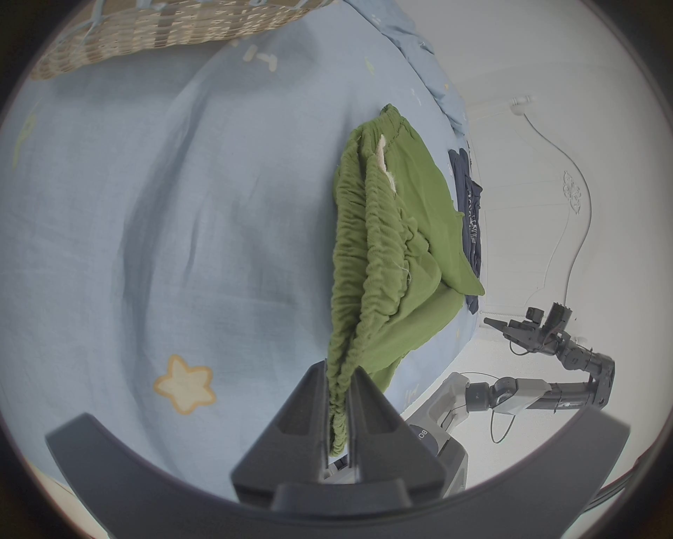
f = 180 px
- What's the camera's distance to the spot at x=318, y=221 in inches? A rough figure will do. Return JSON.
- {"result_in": 5}
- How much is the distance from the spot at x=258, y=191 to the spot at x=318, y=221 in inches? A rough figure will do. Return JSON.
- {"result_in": 2}
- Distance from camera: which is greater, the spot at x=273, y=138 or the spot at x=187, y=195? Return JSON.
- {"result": "spot at x=273, y=138"}
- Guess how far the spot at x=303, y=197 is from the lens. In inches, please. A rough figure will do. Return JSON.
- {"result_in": 5}
